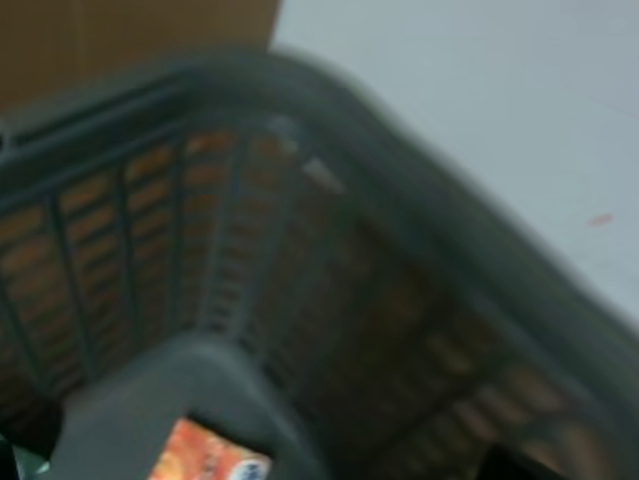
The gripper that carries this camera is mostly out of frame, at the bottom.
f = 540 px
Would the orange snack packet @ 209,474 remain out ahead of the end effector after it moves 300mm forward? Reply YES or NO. NO
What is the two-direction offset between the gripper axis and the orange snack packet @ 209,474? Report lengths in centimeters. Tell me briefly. Move 2.5cm left and 22.0cm down.
